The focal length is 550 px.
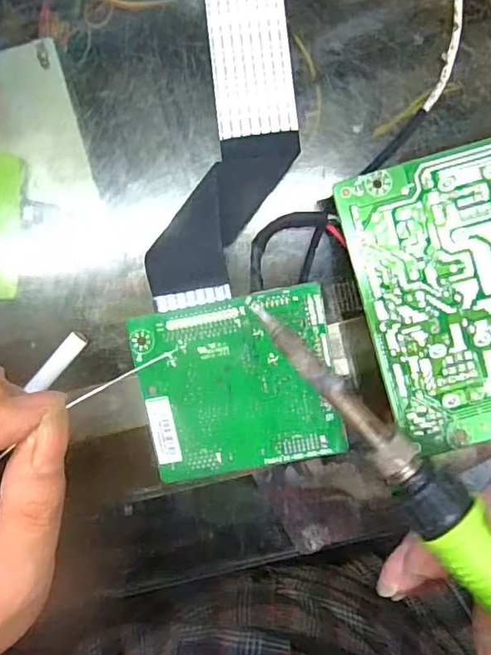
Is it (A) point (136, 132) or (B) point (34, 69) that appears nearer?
(A) point (136, 132)

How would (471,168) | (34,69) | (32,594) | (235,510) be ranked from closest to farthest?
(32,594), (471,168), (34,69), (235,510)

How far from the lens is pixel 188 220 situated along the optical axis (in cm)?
21.3

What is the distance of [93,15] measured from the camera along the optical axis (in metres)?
0.292

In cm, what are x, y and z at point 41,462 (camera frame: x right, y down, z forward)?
(-6.8, 4.5, 17.9)

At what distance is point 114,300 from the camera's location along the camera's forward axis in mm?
241

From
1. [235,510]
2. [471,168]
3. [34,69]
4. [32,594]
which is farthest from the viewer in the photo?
[235,510]

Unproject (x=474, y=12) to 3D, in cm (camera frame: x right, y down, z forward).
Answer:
(12.8, -17.6, 31.6)

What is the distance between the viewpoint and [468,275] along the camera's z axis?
215mm

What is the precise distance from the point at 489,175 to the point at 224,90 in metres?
0.109

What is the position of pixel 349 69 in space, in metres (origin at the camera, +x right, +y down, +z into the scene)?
(0.044, -0.108, 0.233)

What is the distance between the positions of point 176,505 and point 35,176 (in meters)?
0.229

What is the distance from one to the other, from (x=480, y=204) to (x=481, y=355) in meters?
0.058

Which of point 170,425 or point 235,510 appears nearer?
point 170,425

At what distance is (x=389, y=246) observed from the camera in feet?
0.708

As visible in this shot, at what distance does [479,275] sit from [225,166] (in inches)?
4.20

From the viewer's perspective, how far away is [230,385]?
22.3 cm

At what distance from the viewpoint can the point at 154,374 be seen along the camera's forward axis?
223 millimetres

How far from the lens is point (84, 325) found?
0.785 feet

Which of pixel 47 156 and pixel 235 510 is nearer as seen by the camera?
pixel 47 156

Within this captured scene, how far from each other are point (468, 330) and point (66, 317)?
0.547 ft

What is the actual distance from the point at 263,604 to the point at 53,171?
29.3cm

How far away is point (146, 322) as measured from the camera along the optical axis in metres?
0.221
